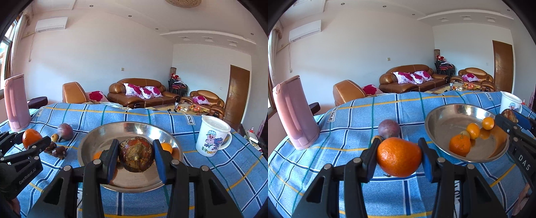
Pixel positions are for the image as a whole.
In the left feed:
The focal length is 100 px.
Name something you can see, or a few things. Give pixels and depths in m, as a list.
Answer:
- white cartoon mug (212, 137): 0.204 m
- brown mottled fruit (135, 157): 0.095 m
- small yellow fruit (55, 137): 0.228 m
- purple fruit (65, 131): 0.238 m

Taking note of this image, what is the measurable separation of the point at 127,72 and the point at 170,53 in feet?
8.061

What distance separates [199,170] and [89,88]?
2.640 m

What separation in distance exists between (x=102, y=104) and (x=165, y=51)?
4327 mm

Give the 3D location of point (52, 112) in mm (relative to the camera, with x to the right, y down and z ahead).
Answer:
(-336, -12, 317)

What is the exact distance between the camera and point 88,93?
1878 mm

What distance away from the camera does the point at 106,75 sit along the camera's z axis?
248.2 centimetres

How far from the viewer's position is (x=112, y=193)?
13.8cm

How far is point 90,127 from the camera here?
0.314m

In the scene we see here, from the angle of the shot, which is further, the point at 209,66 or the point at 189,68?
the point at 189,68

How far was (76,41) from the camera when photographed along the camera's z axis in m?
1.657

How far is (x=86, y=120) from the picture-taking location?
32.3 centimetres

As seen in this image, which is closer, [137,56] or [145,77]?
[137,56]

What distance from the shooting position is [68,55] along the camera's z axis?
167.1cm

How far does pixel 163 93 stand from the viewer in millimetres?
3295

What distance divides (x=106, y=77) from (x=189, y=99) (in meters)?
2.573

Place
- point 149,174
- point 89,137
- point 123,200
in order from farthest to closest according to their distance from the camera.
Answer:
point 89,137
point 149,174
point 123,200

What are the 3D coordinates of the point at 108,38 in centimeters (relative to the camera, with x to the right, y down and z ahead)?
(-71.0, -203.8, 211.4)
